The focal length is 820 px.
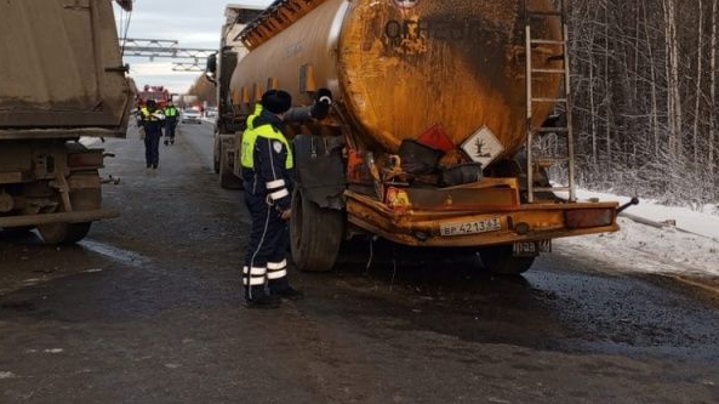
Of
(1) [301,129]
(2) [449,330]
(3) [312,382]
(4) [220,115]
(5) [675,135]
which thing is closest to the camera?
(3) [312,382]

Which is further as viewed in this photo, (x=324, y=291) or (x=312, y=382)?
(x=324, y=291)

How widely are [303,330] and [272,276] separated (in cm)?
90

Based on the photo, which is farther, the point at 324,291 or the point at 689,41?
the point at 689,41

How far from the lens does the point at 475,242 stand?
668 cm

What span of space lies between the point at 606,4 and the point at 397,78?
1947cm

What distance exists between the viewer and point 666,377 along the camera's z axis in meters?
5.14

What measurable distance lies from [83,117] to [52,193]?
3.52 feet

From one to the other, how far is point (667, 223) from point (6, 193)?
8352 millimetres

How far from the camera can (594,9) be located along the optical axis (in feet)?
82.2

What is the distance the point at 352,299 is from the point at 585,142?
64.2ft

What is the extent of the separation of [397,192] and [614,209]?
1861 millimetres

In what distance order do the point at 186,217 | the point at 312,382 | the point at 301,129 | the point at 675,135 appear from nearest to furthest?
the point at 312,382 → the point at 301,129 → the point at 186,217 → the point at 675,135

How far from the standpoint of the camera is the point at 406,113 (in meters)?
7.03

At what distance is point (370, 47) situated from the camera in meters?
6.91

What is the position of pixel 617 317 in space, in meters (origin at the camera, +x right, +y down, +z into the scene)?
(2.03, 0.90, 6.65)

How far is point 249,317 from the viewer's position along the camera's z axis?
243 inches

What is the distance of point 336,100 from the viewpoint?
719cm

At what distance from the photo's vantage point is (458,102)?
7130 mm

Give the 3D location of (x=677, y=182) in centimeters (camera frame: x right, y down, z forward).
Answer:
(610, -39, 1615)

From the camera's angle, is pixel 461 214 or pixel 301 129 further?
pixel 301 129

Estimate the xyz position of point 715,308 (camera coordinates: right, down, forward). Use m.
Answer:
(2.96, 0.88, 7.07)

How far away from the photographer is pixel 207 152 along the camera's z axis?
2731 centimetres
